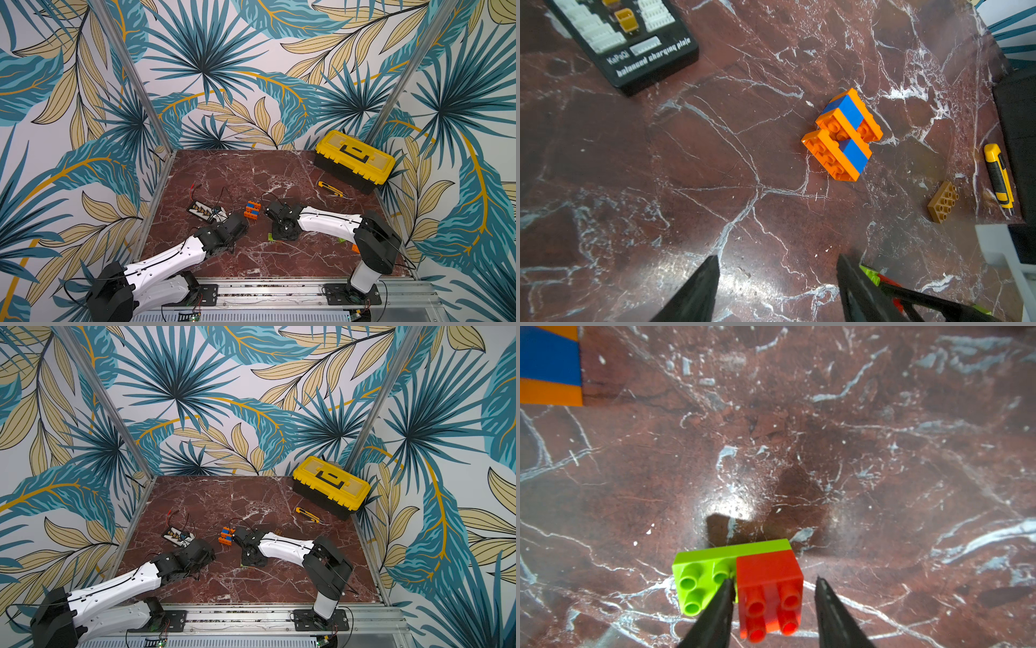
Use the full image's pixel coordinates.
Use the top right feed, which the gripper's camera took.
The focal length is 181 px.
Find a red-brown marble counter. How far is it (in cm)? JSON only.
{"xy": [687, 180], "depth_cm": 15.3}
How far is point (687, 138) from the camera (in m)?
0.154
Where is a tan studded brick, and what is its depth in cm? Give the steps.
Location: (942, 202)
Edges: (932, 218), (954, 185)
Size in the image = sqrt((954 - 932)^2 + (218 - 185)^2) = 40 px
True size: about 6.6 cm
Depth = focal length * true size / size in the image = 181 * 6.6 / 40 = 29.9 cm
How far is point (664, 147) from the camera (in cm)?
14.8
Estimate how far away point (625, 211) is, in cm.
13.5
